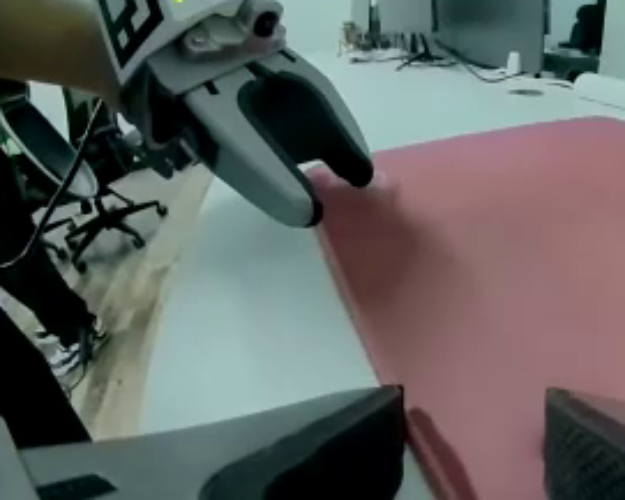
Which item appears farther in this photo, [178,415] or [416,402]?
[178,415]

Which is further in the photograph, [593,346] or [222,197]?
[222,197]

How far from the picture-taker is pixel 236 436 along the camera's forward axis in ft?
0.280

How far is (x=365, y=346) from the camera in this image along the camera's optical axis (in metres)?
0.149

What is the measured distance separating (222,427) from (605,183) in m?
0.276

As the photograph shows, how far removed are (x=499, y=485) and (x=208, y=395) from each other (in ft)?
0.387

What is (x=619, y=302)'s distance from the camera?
10.8 centimetres

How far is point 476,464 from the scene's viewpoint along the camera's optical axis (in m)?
0.103

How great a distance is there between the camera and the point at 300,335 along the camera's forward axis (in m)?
0.167

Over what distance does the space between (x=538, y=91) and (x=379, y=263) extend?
1.826 ft

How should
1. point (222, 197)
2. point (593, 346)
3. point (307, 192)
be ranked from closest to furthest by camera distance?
point (593, 346) → point (307, 192) → point (222, 197)

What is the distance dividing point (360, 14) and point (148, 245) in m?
1.731

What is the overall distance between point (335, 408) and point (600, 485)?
0.073 meters

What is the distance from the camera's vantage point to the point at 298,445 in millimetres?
80

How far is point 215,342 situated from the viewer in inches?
7.06

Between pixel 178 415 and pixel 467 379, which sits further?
pixel 178 415

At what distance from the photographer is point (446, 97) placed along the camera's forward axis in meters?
0.521

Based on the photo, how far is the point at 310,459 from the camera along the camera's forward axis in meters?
0.076

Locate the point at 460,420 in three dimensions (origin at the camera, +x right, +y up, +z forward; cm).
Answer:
(4.9, -6.5, 11.5)

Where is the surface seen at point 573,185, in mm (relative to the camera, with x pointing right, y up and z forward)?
(187, 47, 203)

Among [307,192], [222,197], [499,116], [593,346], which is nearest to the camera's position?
[593,346]

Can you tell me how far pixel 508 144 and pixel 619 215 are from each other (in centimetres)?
16.7

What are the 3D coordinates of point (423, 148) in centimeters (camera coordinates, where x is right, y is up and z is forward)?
(10.3, 10.0, 32.2)
